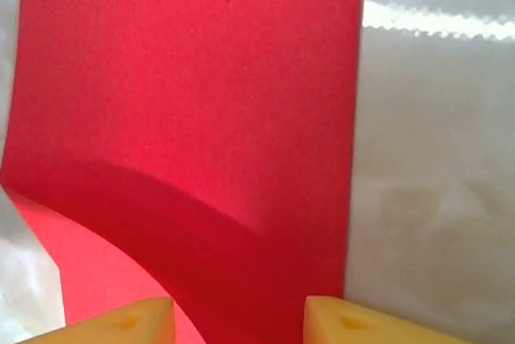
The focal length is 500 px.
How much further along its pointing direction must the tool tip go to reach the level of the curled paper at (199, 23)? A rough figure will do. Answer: 3 cm
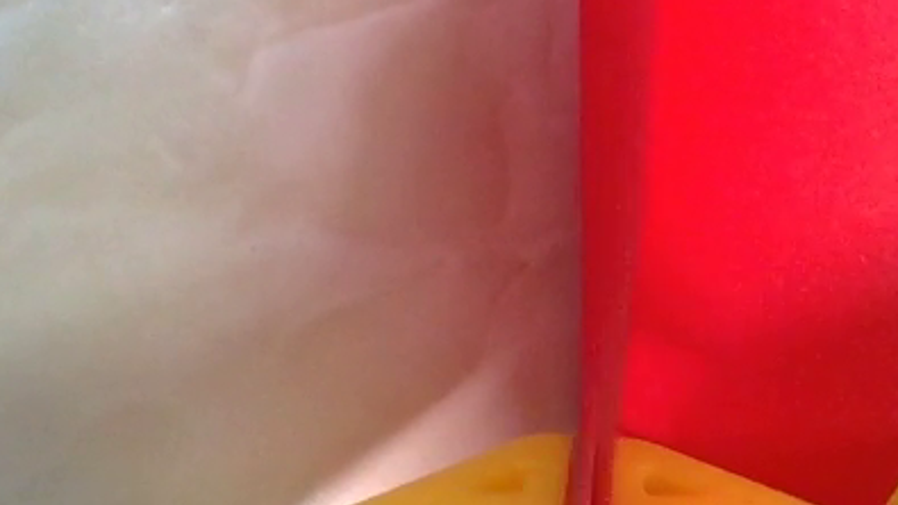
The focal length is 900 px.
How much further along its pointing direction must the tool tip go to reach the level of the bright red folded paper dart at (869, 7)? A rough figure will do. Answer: 2 cm
